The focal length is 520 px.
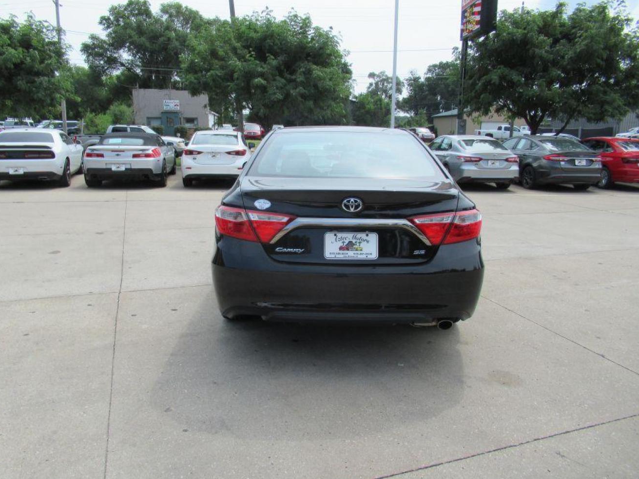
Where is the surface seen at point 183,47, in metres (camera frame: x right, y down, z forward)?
(-14.47, -20.46, 55.77)

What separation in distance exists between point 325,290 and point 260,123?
61.3ft

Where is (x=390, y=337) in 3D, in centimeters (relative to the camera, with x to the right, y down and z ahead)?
(54, 75, 395)

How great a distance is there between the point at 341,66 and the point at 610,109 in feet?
33.6

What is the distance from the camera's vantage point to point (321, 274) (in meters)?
3.07

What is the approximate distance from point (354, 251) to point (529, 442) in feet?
4.52

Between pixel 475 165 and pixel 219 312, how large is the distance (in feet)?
33.6

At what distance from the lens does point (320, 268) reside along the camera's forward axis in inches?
122

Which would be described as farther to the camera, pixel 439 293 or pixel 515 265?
pixel 515 265

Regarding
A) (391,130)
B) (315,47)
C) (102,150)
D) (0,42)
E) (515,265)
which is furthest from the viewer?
(315,47)

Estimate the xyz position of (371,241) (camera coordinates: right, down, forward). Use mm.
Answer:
(309, 15, 3105)

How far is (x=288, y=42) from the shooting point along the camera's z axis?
1861cm

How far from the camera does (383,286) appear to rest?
308 cm

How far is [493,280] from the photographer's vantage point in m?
5.45

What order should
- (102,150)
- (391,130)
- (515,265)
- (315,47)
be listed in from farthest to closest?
(315,47) > (102,150) > (515,265) > (391,130)

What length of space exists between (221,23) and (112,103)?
45427mm

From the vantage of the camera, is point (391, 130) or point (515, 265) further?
point (515, 265)

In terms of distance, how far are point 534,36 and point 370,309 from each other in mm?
16854

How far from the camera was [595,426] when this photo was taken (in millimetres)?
2817

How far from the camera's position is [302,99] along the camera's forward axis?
61.2 ft

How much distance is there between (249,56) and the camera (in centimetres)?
1838

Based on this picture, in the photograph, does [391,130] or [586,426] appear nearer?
[586,426]

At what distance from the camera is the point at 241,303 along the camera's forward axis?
10.6ft
